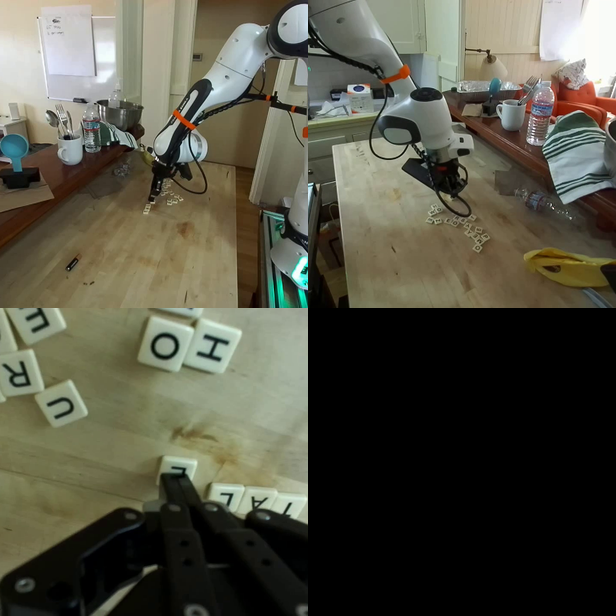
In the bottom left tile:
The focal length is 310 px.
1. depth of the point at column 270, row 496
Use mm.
188 millimeters
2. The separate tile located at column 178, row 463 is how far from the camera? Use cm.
17.0 centimeters
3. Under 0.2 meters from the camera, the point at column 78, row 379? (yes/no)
yes
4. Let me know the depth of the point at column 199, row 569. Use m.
0.086 meters
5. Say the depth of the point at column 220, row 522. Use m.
0.121 meters
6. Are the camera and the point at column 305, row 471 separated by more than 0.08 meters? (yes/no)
yes
